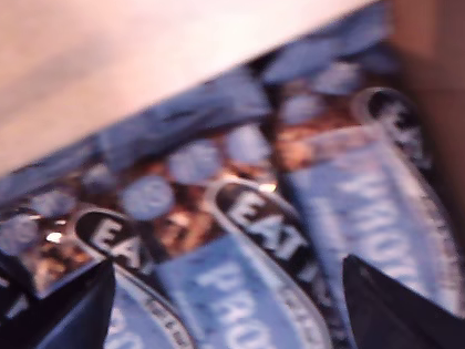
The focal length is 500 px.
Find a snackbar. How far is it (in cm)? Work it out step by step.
Pixel: (249, 326)
Edge pixels: (167, 291), (307, 243)
Span in pixels = √((307 - 167)² + (291 - 243)²) = 148 px
Real span ≈ 4.0 cm
Distance from the camera = focal length · real span / span in pixels = 500 · 4.0 / 148 = 13.5 cm
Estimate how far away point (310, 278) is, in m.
0.135
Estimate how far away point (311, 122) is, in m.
0.132
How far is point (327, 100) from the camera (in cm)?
13.1
